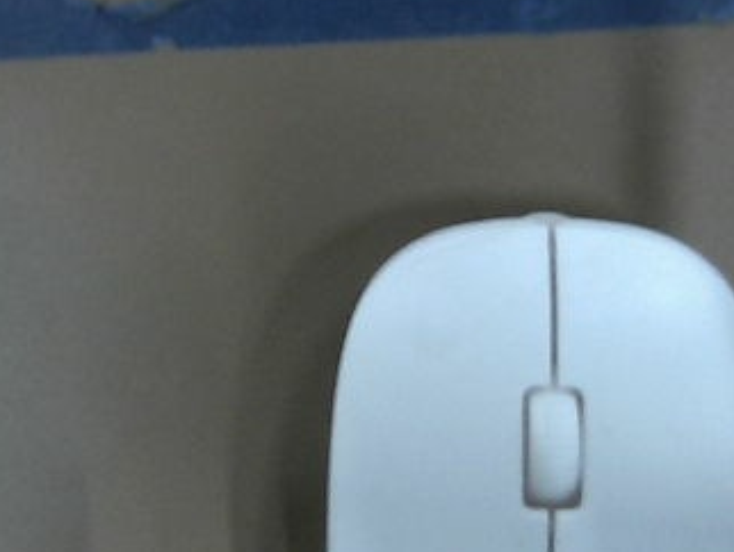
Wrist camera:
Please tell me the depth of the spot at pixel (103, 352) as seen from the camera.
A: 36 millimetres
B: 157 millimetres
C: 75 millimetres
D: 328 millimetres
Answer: B
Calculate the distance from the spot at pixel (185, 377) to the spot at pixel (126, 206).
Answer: 27 millimetres.
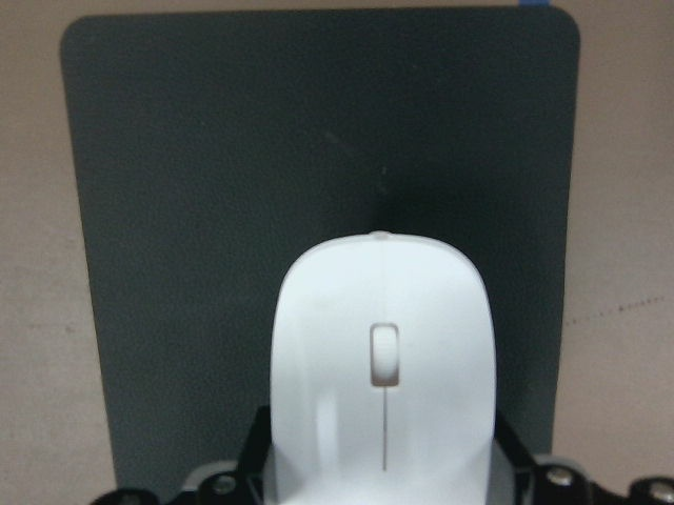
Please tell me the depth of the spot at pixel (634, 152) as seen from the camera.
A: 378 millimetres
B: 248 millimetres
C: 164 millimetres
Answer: C
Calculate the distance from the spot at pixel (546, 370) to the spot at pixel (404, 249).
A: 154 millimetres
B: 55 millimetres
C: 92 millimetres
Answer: C
